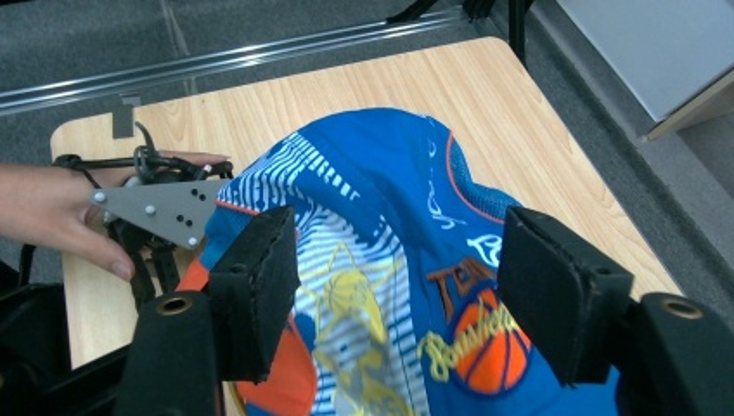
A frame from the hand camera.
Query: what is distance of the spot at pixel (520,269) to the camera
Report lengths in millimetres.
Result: about 87 millimetres
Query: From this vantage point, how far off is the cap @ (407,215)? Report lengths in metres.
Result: about 0.120 metres
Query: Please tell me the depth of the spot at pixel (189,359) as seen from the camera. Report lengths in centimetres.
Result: about 5.4 centimetres
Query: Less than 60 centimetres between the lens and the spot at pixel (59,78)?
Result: no
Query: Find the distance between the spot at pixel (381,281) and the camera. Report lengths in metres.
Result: about 0.117 metres
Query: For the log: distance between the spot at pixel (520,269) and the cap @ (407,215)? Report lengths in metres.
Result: about 0.042 metres
